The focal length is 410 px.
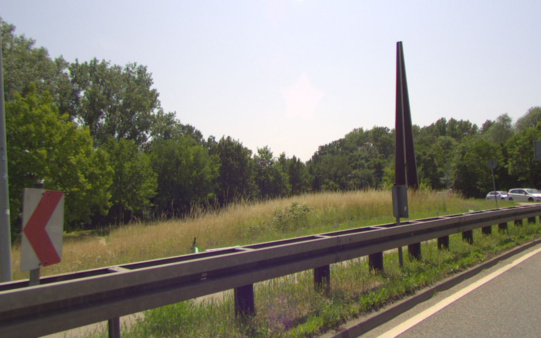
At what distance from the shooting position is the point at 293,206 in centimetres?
1555

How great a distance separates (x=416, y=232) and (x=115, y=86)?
72486mm

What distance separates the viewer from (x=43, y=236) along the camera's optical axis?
43.1 meters

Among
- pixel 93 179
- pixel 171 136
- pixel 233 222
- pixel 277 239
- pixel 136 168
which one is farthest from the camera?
pixel 171 136

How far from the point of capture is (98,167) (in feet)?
140

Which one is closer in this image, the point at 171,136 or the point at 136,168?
the point at 136,168

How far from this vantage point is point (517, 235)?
31.8 feet

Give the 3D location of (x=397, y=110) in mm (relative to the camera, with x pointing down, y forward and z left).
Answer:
(-4251, 30976, -9579)

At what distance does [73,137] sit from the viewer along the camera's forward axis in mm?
39594

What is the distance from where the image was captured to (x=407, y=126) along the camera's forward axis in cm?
3068

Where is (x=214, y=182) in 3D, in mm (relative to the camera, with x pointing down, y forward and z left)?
(2581, 76900, 10776)

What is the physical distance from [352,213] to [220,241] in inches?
291

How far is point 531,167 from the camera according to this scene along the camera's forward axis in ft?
217

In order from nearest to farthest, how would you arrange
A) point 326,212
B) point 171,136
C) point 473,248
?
point 473,248
point 326,212
point 171,136

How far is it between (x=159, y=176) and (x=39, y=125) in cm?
2529

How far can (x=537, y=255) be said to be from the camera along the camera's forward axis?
821cm

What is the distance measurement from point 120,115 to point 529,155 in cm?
6677

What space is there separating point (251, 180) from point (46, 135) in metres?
41.8

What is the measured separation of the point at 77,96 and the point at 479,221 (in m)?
76.8

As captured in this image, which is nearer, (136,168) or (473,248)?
(473,248)

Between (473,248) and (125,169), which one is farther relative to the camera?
(125,169)

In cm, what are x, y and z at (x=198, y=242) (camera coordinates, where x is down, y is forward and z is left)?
(162, 915, 165)

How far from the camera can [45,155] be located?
3697cm
